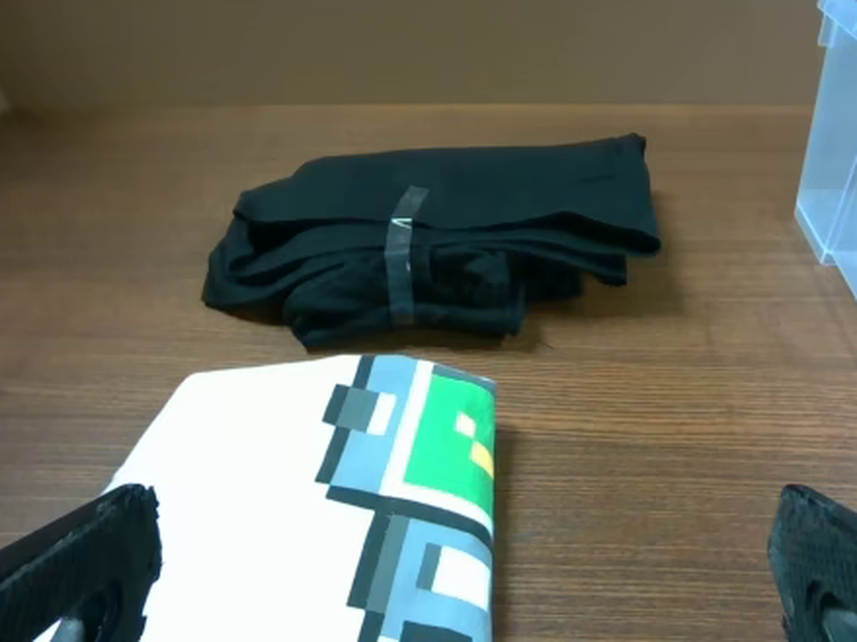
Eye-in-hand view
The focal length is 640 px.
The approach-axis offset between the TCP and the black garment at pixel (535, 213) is 258 mm.
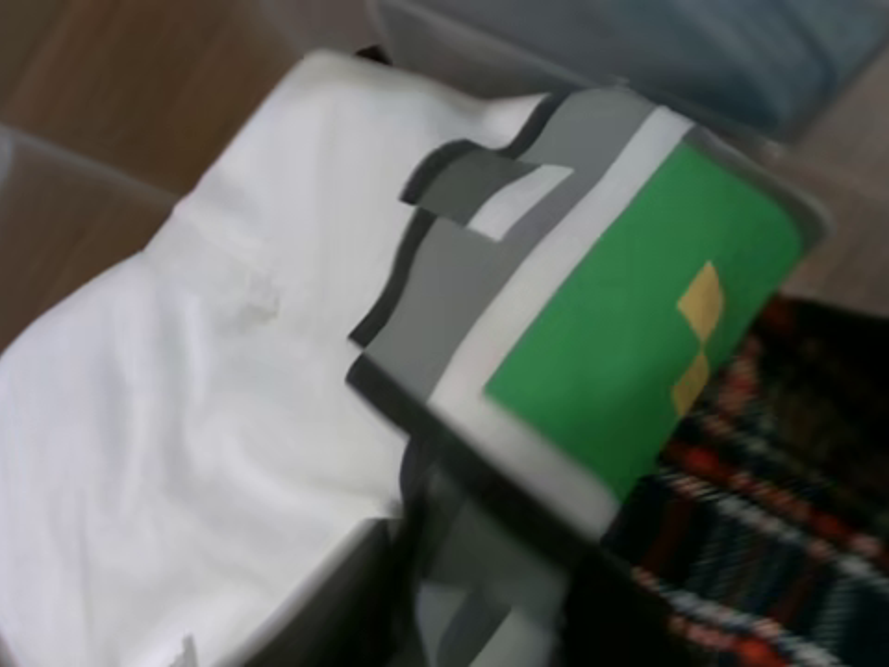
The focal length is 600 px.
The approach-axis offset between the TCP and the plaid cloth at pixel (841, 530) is 38 mm.
